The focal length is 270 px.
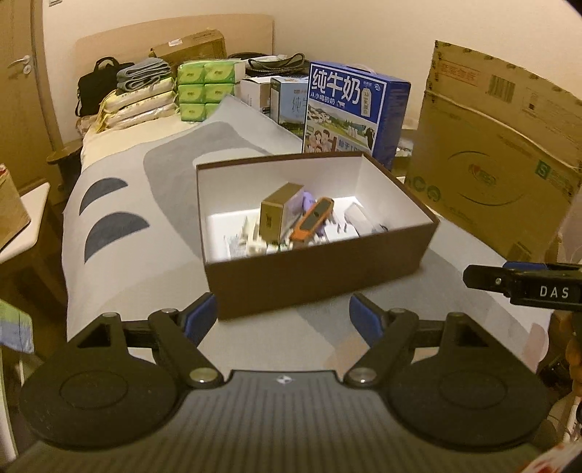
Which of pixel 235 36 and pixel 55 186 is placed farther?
pixel 235 36

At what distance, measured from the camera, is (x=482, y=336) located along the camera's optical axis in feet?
0.215

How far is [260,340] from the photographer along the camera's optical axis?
33.7cm

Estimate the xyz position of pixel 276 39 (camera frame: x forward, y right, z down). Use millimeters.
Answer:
(1599, -50, -1381)

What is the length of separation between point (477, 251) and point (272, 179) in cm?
45.3

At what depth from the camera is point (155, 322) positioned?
0.086 metres

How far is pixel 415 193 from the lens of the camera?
0.621 meters

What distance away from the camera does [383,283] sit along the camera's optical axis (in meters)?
0.417

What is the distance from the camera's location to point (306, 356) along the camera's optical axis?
1.059 ft

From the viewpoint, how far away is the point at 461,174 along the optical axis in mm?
483

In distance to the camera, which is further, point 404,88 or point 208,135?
point 208,135

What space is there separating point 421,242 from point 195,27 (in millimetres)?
1696

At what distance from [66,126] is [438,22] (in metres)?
1.998

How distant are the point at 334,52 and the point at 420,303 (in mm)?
1453

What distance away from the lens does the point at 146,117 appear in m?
1.026

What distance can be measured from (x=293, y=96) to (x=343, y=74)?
0.929 feet

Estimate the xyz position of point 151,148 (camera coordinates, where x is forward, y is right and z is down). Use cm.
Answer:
(78.0, -43.0, -26.7)

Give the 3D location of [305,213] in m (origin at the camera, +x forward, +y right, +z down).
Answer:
(0.507, 0.039, -0.034)

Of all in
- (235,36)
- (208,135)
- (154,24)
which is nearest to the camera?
(208,135)

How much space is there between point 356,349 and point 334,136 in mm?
452

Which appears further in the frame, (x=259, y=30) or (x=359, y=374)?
(x=259, y=30)

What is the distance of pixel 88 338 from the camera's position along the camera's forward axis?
0.225ft

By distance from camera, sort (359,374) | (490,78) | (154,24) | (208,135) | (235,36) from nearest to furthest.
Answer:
(359,374) < (490,78) < (208,135) < (154,24) < (235,36)
